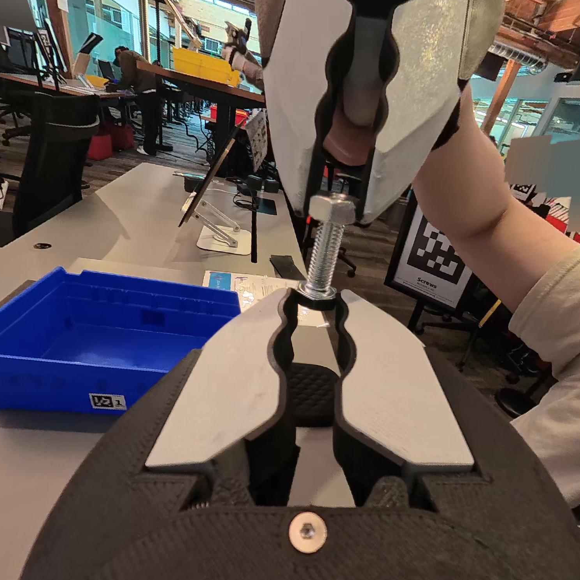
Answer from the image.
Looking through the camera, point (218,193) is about 160.8 centimeters away.
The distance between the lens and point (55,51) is 280.1 centimeters.
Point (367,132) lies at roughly 18.1 centimeters from the camera.
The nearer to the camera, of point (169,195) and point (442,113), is point (442,113).
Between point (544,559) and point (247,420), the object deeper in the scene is point (247,420).
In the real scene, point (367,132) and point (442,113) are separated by 7.9 centimeters, point to point.
